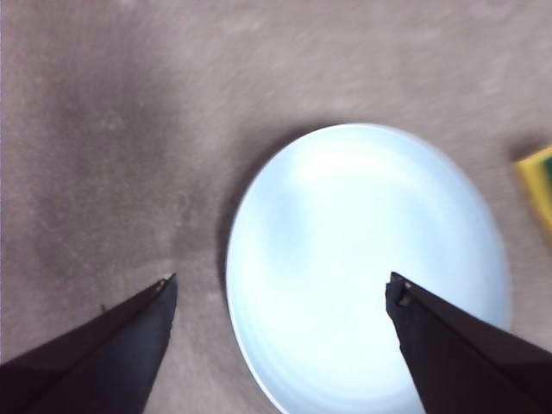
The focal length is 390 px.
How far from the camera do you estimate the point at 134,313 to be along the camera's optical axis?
101 mm

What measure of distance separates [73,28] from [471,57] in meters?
0.333

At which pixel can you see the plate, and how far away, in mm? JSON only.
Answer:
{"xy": [366, 268], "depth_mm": 276}

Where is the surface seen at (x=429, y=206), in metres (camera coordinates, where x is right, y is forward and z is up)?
(0.111, 0.299, 0.001)

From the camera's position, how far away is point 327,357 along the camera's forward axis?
0.253 m

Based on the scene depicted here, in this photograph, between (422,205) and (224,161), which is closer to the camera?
(224,161)

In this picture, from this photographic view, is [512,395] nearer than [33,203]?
Yes

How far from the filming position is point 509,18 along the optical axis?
403 mm

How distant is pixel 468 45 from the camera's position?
372mm

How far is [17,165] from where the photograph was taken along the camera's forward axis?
223 millimetres

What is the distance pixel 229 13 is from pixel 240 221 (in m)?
0.162

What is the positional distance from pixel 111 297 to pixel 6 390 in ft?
0.564

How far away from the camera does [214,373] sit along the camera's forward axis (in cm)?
23.1

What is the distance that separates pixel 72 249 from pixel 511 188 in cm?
34.4

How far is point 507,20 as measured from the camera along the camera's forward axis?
40.1cm

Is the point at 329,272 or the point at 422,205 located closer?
the point at 329,272

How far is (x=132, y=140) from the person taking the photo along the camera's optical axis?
247 millimetres

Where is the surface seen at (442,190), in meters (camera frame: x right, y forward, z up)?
(0.121, 0.298, 0.013)

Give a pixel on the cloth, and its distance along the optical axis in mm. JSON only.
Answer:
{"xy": [539, 185], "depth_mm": 329}
